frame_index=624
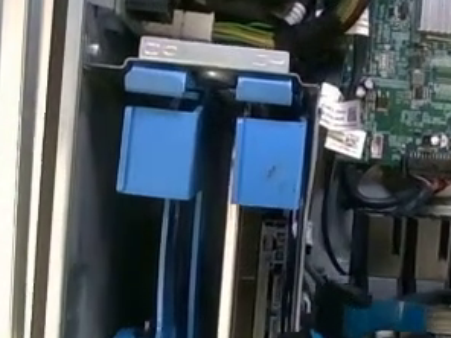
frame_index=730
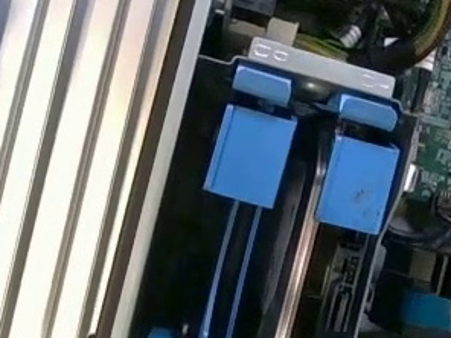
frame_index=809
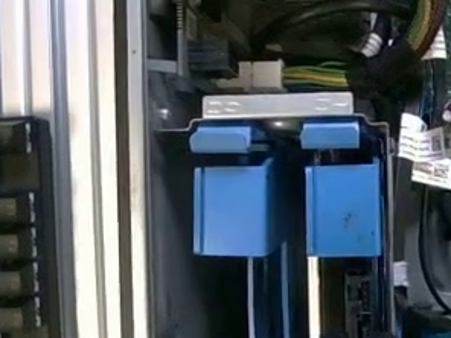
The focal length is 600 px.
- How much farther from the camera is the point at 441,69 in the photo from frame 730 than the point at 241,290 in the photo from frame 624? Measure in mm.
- 121 mm
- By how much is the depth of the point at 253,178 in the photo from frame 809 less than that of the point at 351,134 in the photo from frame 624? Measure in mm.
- 82 mm
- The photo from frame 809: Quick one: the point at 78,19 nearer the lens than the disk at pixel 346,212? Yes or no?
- no
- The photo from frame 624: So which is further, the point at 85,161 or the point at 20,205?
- the point at 20,205
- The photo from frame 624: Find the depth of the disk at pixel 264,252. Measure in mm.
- around 190 mm
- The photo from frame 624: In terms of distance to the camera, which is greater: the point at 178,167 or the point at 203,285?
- the point at 203,285
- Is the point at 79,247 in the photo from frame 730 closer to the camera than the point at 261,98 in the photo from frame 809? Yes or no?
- no
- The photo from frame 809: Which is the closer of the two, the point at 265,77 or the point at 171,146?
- the point at 171,146
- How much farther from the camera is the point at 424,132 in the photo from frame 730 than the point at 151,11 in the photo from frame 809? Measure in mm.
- 135 mm
